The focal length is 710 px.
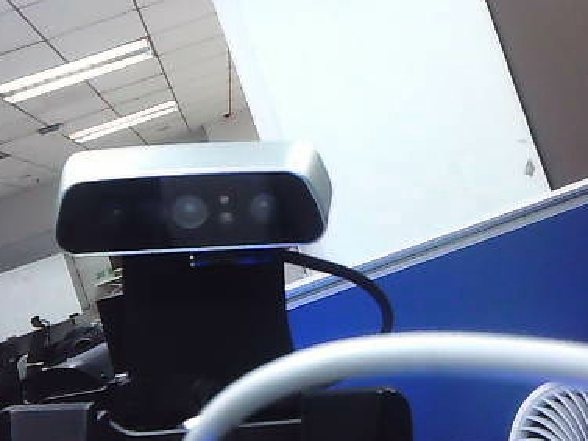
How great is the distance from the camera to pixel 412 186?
194.5 cm

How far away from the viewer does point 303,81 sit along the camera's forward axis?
6.471 feet

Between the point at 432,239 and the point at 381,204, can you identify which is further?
the point at 381,204

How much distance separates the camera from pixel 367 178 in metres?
1.946

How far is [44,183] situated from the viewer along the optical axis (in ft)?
17.853

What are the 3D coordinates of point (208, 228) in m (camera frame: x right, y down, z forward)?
(-0.023, 0.002, 0.192)

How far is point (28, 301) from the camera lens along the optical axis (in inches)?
197.84

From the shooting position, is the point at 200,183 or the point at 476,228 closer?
the point at 200,183

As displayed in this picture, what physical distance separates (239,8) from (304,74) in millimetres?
264

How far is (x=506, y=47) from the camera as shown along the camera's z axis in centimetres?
200.5

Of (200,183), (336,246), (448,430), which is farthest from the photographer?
(336,246)

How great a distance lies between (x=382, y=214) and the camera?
1.937 metres

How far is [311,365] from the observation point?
0.305ft

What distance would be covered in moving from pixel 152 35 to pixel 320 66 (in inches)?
109.79

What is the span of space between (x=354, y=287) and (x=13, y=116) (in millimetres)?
4737

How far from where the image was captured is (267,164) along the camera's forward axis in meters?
0.188

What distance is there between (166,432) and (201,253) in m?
0.053

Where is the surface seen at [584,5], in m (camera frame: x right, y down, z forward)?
(0.805, -0.599, 2.026)

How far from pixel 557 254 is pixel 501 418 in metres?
0.183

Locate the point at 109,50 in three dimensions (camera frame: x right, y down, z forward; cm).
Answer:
(-117.3, -108.4, 448.0)

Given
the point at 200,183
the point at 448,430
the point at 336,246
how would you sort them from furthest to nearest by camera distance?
the point at 336,246
the point at 448,430
the point at 200,183

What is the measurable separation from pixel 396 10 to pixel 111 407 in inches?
75.86

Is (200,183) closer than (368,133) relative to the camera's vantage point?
Yes
